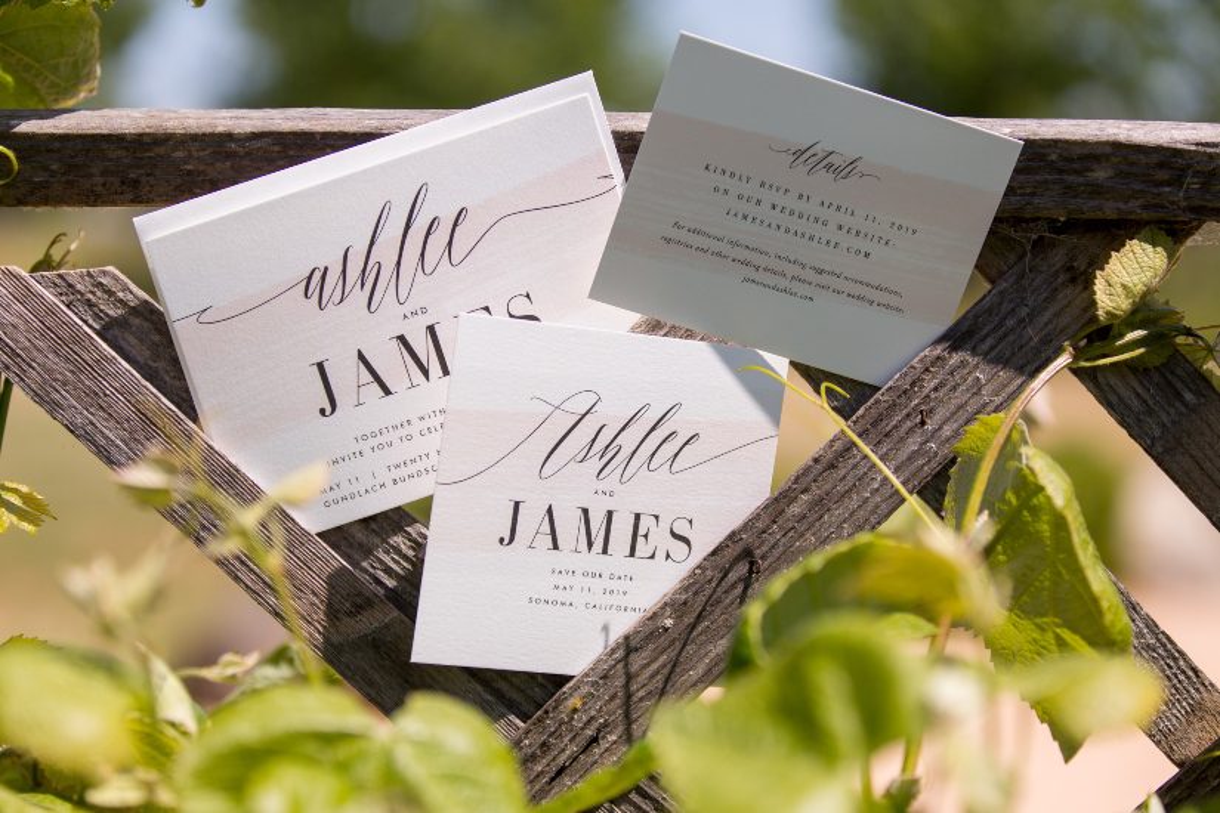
### Depth estimate for the white card at (380, 287), please.
65.2 centimeters

### How far from the grape vine leaf at (1044, 571) is the weathered wood plank at (822, 504)?
13.3 centimeters

### Is the weathered wood plank at (822, 504) at less than 100 centimeters from the camera? Answer yes or no.
yes

### How much distance separates the camera from the grape vine leaf at (1044, 571)?
53.5 centimeters

### Report the point-to-point distance between the surface at (694, 671) and the surface at (1174, 686).
19.7 centimeters

